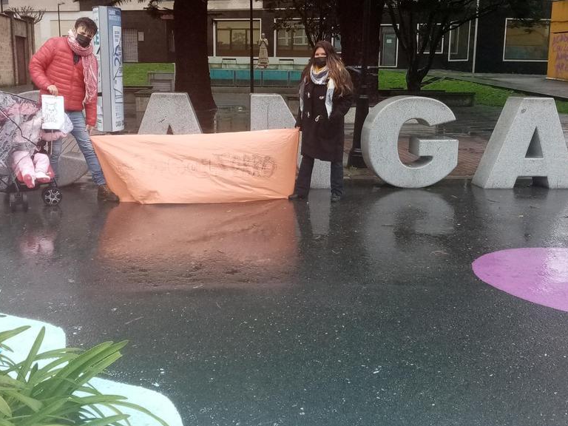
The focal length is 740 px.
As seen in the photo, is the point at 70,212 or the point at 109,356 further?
the point at 70,212

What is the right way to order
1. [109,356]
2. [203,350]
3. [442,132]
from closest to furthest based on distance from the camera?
[109,356] < [203,350] < [442,132]

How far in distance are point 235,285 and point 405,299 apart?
1270mm

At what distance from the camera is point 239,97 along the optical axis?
25.0m

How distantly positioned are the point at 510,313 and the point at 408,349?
3.37ft

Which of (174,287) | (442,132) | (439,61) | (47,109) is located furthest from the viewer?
(439,61)

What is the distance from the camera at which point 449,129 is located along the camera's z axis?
16.7 metres

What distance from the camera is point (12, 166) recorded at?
7.77 meters

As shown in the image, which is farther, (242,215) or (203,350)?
(242,215)

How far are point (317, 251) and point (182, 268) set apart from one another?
50.3 inches

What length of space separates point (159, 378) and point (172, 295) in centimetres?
137

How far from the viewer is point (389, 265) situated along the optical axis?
6.16m

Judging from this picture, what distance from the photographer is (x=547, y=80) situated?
35920 mm

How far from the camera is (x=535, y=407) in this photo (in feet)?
12.1

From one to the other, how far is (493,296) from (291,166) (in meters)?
3.92

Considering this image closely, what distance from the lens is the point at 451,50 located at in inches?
1843

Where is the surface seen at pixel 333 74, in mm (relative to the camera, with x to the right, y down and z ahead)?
(553, -1558, 8256)

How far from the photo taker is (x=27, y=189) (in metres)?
7.91

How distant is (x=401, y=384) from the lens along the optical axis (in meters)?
3.93

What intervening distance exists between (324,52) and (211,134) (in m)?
1.60

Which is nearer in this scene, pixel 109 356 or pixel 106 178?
pixel 109 356

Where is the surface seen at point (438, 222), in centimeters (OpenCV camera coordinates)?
(163, 10, 771)

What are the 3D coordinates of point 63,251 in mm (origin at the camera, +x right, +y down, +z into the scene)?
(-1929, 333, 6434)
